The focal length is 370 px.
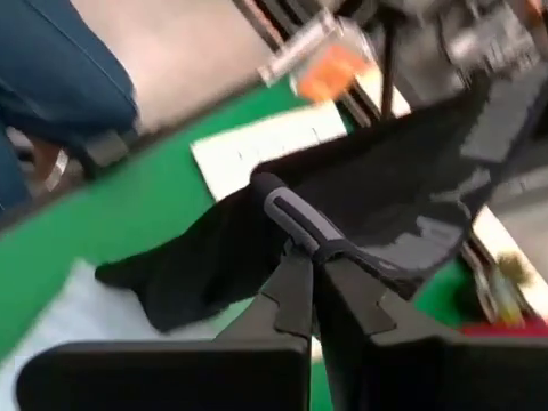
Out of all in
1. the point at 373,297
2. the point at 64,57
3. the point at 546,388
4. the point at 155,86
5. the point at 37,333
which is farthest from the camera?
the point at 155,86

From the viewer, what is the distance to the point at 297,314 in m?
0.066

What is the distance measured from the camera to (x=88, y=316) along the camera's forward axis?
0.398 m

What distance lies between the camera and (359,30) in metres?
0.570

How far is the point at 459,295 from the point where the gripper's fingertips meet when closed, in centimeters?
69.2

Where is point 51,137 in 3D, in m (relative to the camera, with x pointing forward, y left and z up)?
(0.591, 0.359, 0.110)

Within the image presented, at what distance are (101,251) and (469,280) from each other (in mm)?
657

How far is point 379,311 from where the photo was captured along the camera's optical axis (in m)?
0.067

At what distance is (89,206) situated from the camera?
1.433ft

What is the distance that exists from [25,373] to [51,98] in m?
0.643

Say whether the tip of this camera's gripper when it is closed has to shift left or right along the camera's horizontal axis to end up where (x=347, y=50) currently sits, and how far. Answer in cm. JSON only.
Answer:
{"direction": "right", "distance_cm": 10.6}

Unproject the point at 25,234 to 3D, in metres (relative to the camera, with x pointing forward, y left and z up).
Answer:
(0.397, 0.270, -0.032)

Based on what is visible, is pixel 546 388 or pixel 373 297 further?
pixel 373 297

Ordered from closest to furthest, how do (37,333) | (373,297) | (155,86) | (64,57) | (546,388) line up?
(546,388)
(373,297)
(37,333)
(64,57)
(155,86)

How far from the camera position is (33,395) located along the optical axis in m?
0.037

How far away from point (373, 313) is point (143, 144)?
48.0cm

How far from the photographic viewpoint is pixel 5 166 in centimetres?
49.2

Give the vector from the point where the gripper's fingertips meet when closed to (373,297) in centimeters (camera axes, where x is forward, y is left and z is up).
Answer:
(-3.7, -1.0, 0.1)

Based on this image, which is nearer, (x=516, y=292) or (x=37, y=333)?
(x=37, y=333)

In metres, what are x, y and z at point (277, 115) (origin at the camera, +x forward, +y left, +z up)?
(0.624, -0.006, 0.150)

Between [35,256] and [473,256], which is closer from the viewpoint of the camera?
[35,256]

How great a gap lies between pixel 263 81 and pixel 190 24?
119.0cm

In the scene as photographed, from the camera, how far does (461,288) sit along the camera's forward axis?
70.4 centimetres

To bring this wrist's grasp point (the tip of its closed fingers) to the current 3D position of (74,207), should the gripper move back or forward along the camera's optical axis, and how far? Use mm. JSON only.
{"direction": "forward", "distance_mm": 320}

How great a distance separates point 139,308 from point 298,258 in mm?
377

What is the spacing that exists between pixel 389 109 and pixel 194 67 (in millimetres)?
1124

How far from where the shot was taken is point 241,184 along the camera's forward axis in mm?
543
